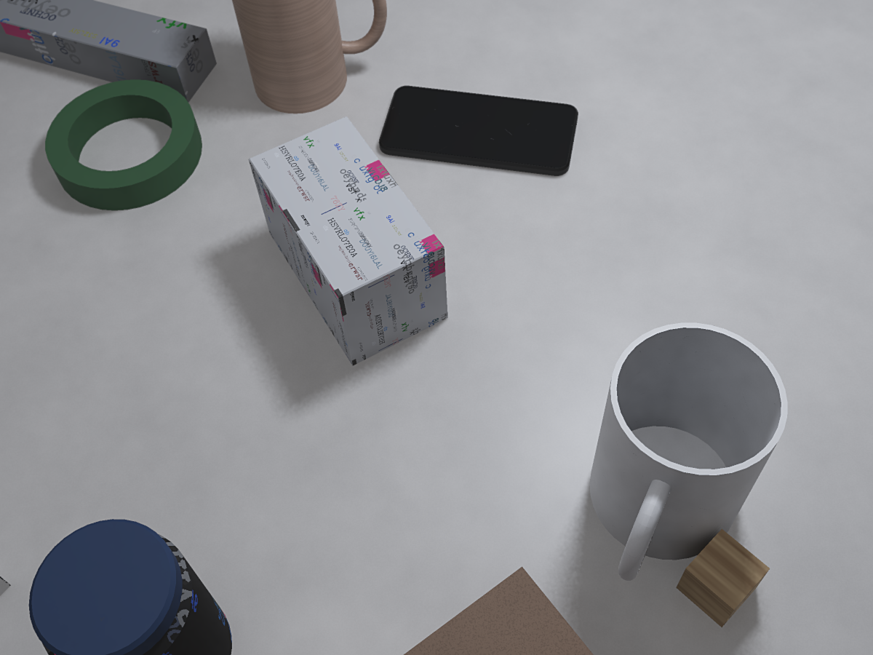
- Give me the depth of the jar seen at 124,597.
- 17.4 inches
- Estimate the camera's range to the mug seen at 688,423.
- 23.1 inches
- Am I right that pixel 121,634 is closer to the camera than pixel 809,309, or not?
- Yes
- So how far is the mug seen at 688,423 from the box seen at 352,239?
- 9.0 inches
- Determine whether the box seen at 352,239 is positioned at a distance of less than 11 inches from the camera.
- No
- Which one is closer to the lens, pixel 551,637 or pixel 241,446, in this image?
- Pixel 551,637
